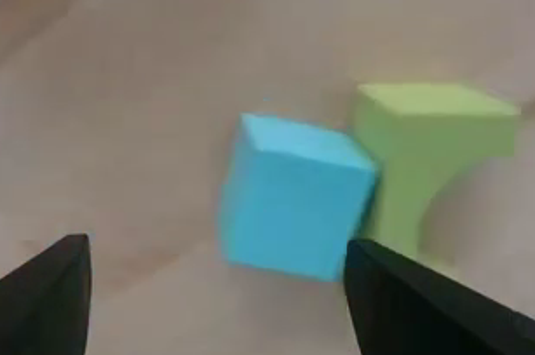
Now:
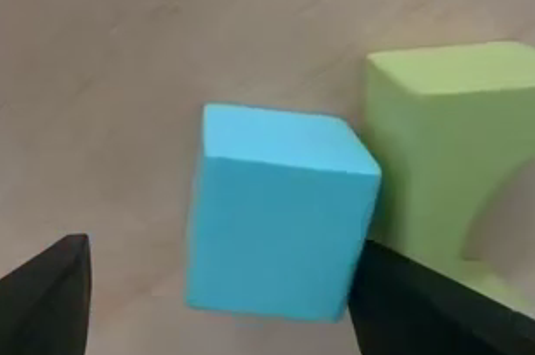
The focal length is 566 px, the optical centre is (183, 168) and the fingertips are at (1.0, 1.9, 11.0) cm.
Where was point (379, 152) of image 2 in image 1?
[371, 154]
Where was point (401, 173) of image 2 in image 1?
[381, 171]
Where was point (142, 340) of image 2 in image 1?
[173, 290]
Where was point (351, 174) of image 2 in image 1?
[353, 169]
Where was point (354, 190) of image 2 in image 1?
[354, 181]
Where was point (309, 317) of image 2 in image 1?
[312, 275]
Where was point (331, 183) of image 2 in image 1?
[338, 175]
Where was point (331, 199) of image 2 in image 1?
[335, 187]
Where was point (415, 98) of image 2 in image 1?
[395, 116]
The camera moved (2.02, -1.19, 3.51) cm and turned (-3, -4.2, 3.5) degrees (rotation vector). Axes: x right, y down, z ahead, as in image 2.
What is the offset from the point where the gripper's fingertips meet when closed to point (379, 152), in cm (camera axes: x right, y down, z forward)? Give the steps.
In image 1: (371, 154)
Lens distortion: small
With the camera's turn undone = (371, 154) rotated by (3, 4.2, -3.5) degrees = (417, 110)
Disparity in y = 110 - 152 = -42 px
Pixels from centre = 110 - 168 = -58 px
Depth = (focal length * move down - pixels from centre * move ahead) / disparity = (566 * (-1.19) - (-58) * 3.51) / (-42) = (-673.54 - (-203.58)) / (-42) = -469.96 / (-42) = 11.2 cm
Right of the camera = (x - centre x) * depth / focal length = (379 - 183) * 11.2 / 566 = 3.9 cm
Down from the camera = (y - centre y) * depth / focal length = (152 - 168) * 11.2 / 566 = -0.3 cm
Offset = (right, down, depth) - fingertips = (3.9, -0.3, 11.2) - (1.0, 1.9, 11.0) = (2.9, -2.2, 0.2) cm
Between the fingers? no
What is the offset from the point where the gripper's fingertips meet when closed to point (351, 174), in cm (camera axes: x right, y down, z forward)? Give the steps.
In image 1: (353, 169)
Lens distortion: small
With the camera's turn undone = (353, 169) rotated by (3, 4.2, -3.5) degrees = (398, 127)
Disparity in x = 398 - 351 = 47 px
Pixels from centre = 398 - 183 = 215 px
Depth = (focal length * move right - pixels from centre * move ahead) / disparity = (566 * 2.02 - 215 * 3.51) / 47 = (1143.32 - 754.65) / 47 = 388.67 / 47 = 8.3 cm
Right of the camera = (x - centre x) * depth / focal length = (351 - 183) * 8.3 / 566 = 2.5 cm
Down from the camera = (y - centre y) * depth / focal length = (174 - 168) * 8.3 / 566 = 0.1 cm
Offset = (right, down, depth) - fingertips = (2.5, 0.1, 8.3) - (1.0, 1.9, 11.0) = (1.5, -1.8, -2.7) cm
Between the fingers? no
